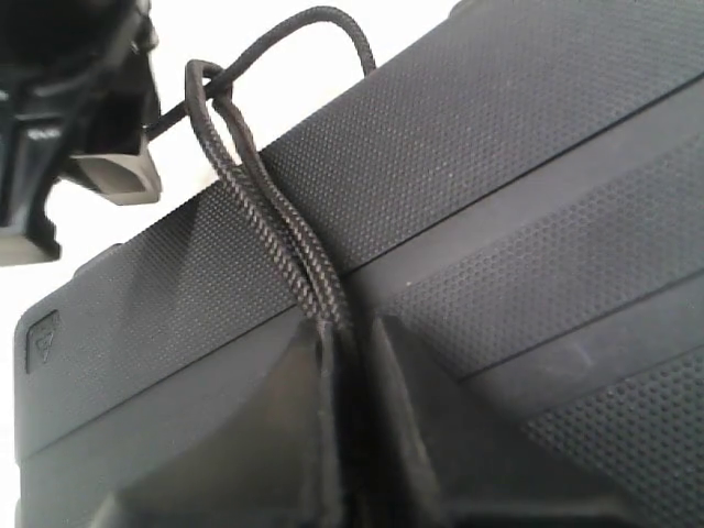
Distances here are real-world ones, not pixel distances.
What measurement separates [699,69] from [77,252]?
0.938 ft

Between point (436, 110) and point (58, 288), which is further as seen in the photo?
point (58, 288)

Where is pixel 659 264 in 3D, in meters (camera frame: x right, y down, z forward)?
(0.063, 0.005, 0.111)

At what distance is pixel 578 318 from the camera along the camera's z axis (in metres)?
0.115

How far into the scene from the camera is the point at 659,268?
110mm

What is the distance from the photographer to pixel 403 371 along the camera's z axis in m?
0.090

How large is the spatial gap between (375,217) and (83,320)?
121mm

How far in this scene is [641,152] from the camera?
11.9cm

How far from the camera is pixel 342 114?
166 millimetres

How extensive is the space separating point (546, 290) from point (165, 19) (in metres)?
0.293

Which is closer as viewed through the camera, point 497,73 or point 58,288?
point 497,73

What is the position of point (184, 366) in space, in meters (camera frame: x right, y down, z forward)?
(-0.051, 0.039, 0.166)

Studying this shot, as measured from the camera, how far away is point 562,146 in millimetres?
128

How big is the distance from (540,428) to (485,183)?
58 millimetres

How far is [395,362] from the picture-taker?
0.093m

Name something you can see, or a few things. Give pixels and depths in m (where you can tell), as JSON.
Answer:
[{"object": "case", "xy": [495, 164], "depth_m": 0.135}, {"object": "black cord", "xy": [275, 220]}]

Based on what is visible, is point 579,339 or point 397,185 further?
point 397,185

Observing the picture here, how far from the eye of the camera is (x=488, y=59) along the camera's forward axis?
0.147 meters
